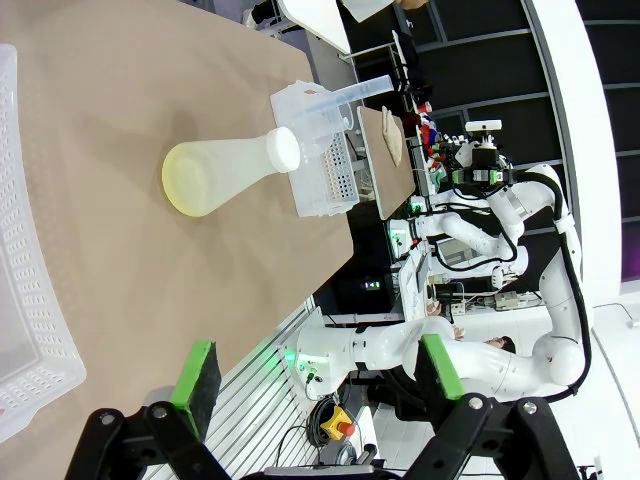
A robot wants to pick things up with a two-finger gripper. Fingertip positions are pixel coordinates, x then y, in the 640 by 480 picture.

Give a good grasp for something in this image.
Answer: [[253, 132], [275, 179]]

